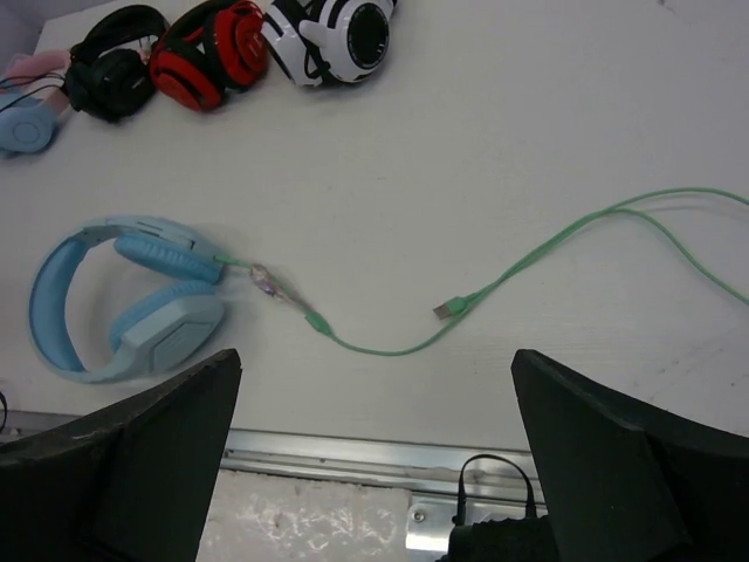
Give your best guess for how wide the headphones at pixel [165, 327] is.
a. 5 cm
b. 20 cm
c. 8 cm
d. 13 cm
b
In the actual world, the padded ear cup at pixel [183, 289] is how far from the headphones at pixel [165, 327]?
a. 4 cm
b. 2 cm
a
